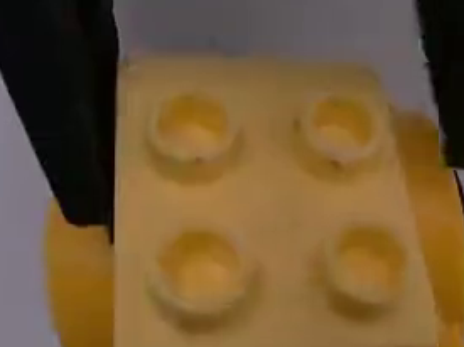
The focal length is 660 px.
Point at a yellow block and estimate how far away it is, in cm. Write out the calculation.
Position in the image: (275, 288)
Opposite edges: (115, 237), (417, 237)
Size in the image = 417 − 115 = 302 px
Real size ≈ 3.0 cm
Distance from the camera = focal length × real size / size in the image = 660 × 3.0 / 302 = 6.6 cm
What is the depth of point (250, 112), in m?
0.07
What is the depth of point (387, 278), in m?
0.07
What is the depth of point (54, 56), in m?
0.06
